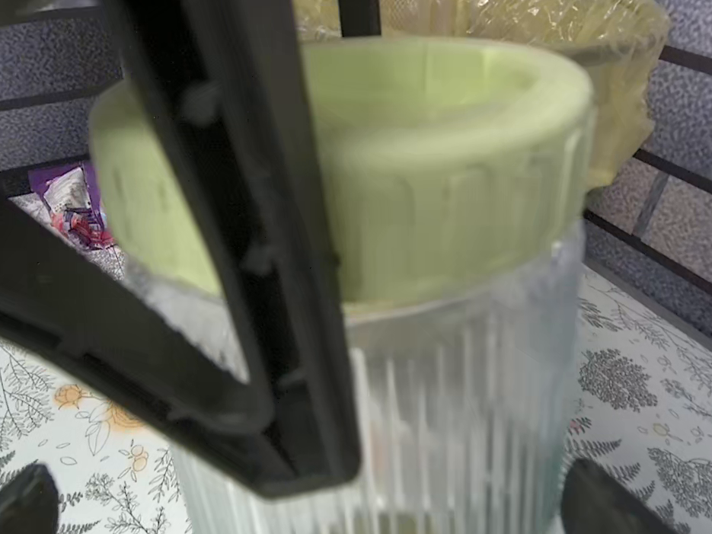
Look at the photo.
**Range to point column 679, row 195?
A) 524 mm B) 944 mm C) 291 mm**
A) 524 mm

**Range to point column 106, row 473?
A) 170 mm B) 749 mm C) 81 mm D) 357 mm**
D) 357 mm

**Range to point column 682, row 467?
A) 1664 mm B) 1045 mm C) 656 mm D) 412 mm**
D) 412 mm

**Range to point column 52, row 118?
A) 172 mm B) 318 mm C) 93 mm D) 587 mm**
D) 587 mm

**Range to point column 52, row 171?
A) 1246 mm B) 5342 mm C) 602 mm D) 2580 mm**
C) 602 mm

**Range to point column 51, row 151?
A) 607 mm B) 324 mm**
A) 607 mm

**Depth to point column 622, row 162, please.
A) 656 mm B) 430 mm C) 185 mm D) 282 mm**
D) 282 mm

